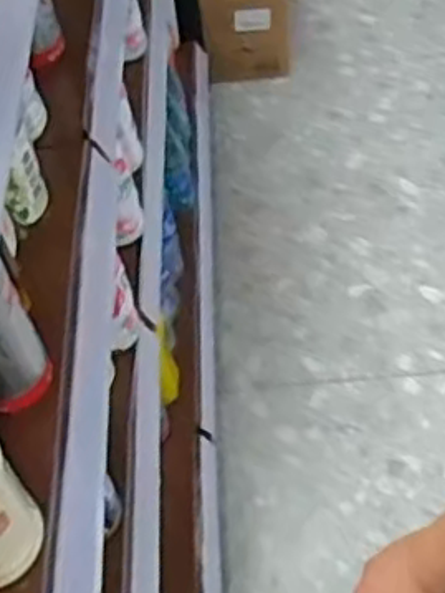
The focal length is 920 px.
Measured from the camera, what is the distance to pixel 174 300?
152.8 cm

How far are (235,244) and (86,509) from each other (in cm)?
101.4

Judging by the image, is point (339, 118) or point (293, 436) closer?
point (293, 436)

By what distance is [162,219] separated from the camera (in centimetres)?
149.1

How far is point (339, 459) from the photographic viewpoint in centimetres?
164.6

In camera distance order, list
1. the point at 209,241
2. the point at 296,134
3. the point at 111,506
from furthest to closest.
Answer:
the point at 296,134 → the point at 209,241 → the point at 111,506

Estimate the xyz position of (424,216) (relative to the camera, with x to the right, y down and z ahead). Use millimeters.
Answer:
(434, -172, 1966)

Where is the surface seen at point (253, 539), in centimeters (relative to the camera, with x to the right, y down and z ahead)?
(5.2, 39.5, 157.7)

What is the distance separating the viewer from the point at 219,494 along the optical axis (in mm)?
1618

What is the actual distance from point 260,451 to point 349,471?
0.161 metres

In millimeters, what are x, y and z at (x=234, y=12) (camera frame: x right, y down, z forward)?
(27, -664, 2097)

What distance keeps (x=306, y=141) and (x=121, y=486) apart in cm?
127.1

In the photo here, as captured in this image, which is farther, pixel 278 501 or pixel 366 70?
pixel 366 70

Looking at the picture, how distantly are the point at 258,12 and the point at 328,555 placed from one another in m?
1.201

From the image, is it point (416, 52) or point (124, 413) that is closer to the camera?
point (124, 413)

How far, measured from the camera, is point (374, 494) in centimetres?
159.3

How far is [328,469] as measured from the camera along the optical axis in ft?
5.373

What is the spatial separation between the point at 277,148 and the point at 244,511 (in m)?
0.886

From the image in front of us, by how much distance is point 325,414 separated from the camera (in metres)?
1.707

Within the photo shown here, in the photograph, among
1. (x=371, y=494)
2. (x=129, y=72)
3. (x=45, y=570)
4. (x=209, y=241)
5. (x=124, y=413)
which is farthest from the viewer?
(x=209, y=241)

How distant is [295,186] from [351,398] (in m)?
0.551

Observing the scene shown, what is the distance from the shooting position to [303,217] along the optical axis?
199.6cm

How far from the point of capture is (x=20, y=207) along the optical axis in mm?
791
